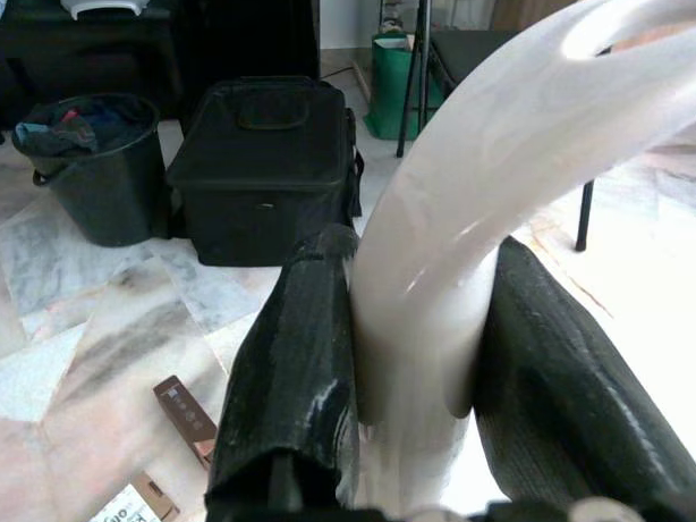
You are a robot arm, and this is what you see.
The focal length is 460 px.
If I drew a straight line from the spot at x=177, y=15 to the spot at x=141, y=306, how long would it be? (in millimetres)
619mm
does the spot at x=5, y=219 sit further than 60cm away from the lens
yes
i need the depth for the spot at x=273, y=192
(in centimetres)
88.0cm
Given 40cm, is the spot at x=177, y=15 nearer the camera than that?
no
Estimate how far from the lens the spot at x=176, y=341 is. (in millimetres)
904mm
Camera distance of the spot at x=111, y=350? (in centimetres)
89.0cm
